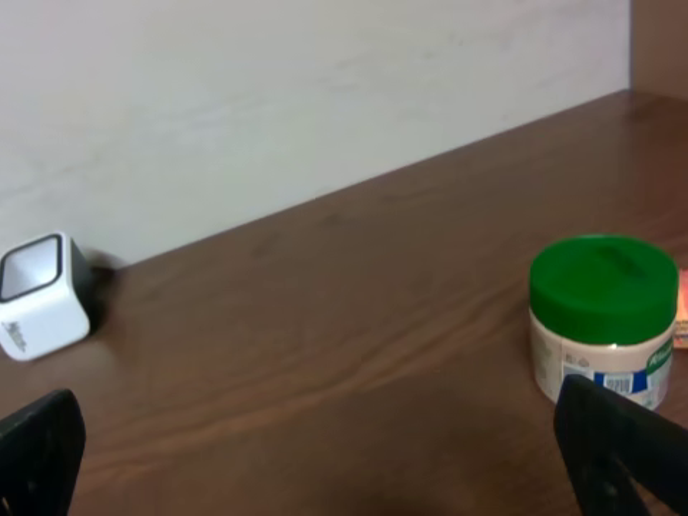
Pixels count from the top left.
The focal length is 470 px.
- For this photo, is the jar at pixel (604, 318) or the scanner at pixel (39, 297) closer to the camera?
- the jar
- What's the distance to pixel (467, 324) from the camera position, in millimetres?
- about 358 millimetres
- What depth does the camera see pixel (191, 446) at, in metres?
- about 0.321 metres
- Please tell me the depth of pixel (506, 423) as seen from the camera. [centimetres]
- about 28.0 centimetres
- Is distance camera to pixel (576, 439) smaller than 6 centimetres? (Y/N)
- N
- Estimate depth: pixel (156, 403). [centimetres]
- about 36.5 centimetres
